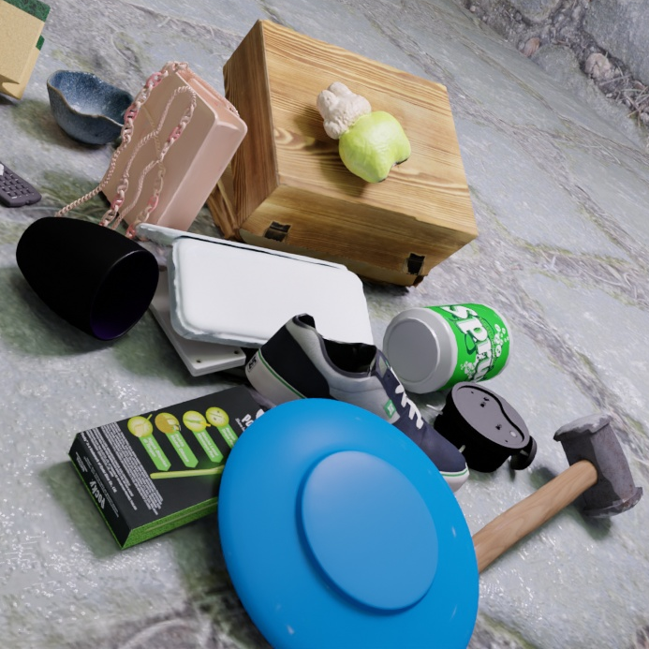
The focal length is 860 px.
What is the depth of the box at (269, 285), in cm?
80.2
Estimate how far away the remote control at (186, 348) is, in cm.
77.2
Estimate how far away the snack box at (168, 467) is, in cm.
61.9
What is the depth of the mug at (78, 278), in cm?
72.7
